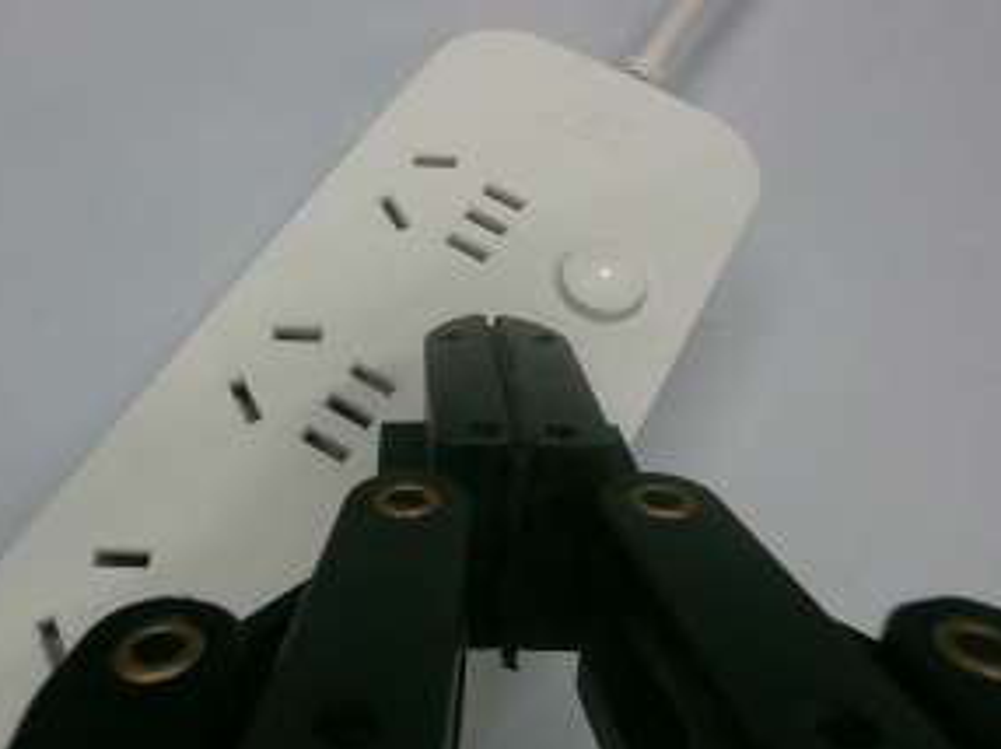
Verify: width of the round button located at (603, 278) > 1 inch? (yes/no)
No.
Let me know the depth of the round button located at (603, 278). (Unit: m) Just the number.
0.131
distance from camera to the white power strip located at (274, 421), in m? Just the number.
0.120
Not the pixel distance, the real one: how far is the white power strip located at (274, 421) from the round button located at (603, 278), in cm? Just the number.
6.0
